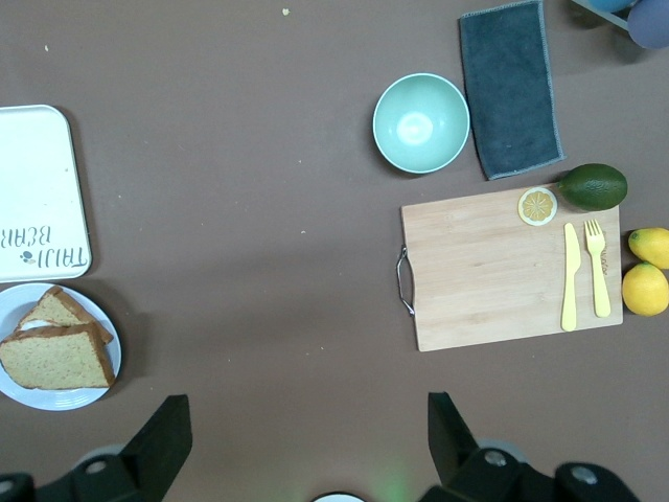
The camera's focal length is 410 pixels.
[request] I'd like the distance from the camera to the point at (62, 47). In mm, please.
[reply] 587 millimetres
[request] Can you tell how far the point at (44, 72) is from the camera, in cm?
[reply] 59.4 centimetres
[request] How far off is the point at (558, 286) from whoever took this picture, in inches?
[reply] 25.0 inches
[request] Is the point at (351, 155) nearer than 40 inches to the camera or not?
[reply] yes
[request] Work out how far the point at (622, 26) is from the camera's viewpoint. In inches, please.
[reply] 21.9 inches
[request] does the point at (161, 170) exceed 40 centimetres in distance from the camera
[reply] yes
